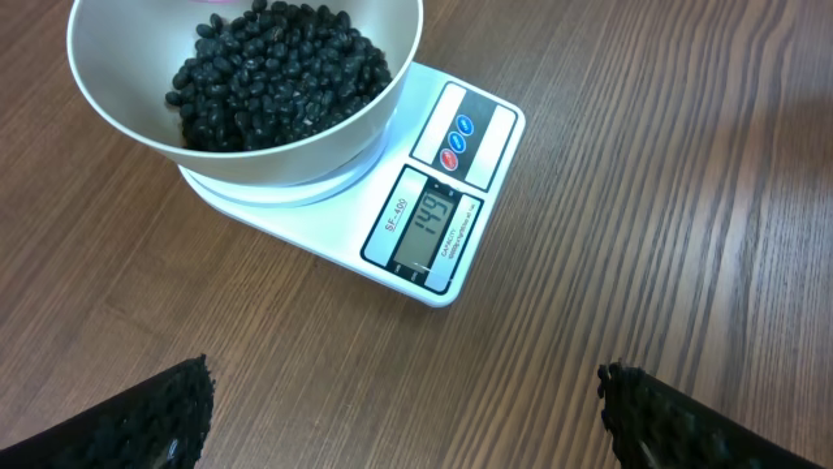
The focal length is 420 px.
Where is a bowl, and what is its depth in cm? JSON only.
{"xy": [132, 37], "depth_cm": 22.9}
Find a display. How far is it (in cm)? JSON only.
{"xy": [435, 209], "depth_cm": 26.3}
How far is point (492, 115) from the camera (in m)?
0.289
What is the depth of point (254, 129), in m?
0.231
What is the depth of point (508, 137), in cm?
28.6
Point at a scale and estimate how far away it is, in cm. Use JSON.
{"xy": [392, 216], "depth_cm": 25.7}
